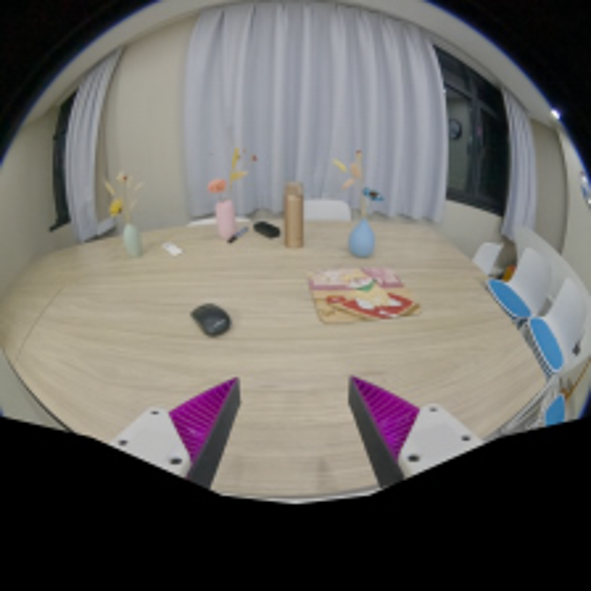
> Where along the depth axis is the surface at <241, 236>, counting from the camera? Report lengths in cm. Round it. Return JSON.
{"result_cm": 85}
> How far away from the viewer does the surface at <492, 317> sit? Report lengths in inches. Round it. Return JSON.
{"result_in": 19}
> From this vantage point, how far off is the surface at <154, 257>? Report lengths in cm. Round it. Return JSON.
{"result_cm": 72}
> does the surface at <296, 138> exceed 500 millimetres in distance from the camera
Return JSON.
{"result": true}
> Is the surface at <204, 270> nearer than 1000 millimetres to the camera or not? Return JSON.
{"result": true}
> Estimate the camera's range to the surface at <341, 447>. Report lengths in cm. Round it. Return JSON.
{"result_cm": 26}
